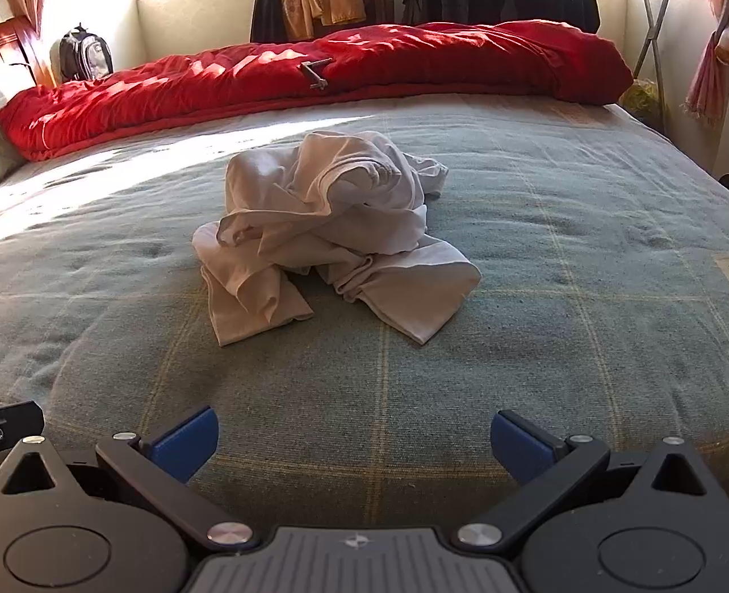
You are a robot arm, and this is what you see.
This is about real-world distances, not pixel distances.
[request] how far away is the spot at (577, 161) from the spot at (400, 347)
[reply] 451 mm
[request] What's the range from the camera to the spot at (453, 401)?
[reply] 251 mm
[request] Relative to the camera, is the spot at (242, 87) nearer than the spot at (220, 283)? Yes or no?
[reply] No
